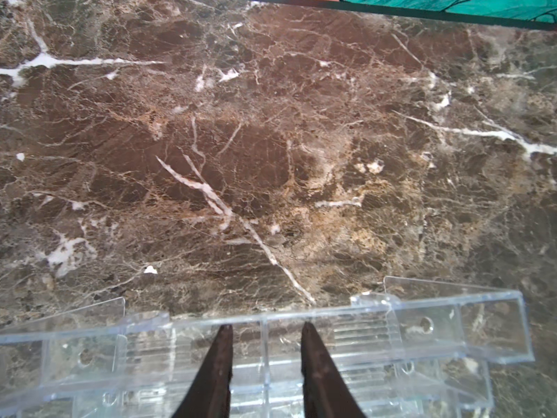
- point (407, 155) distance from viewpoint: 230 mm
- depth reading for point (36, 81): 188 mm
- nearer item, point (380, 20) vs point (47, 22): point (47, 22)
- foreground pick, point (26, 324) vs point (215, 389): point (215, 389)
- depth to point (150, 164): 190 mm
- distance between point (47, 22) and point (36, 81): 59 mm
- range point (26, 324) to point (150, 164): 135 mm
